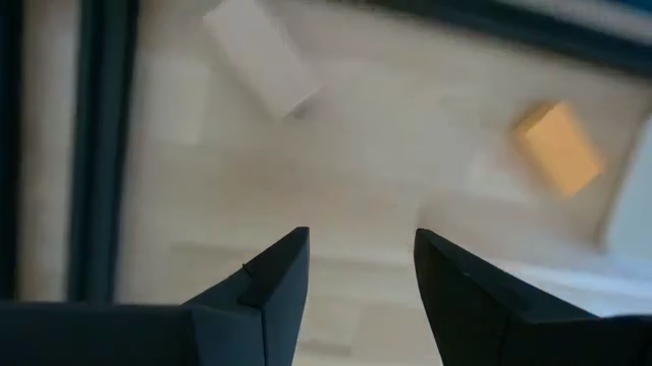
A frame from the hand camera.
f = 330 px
[request] What is the distance between the camera and the loose orange block? I need it in m. Just the number.
[reply] 0.230
[request] Estimate the actual length of the loose orange block. I need it in m. Just the number.
[reply] 0.068
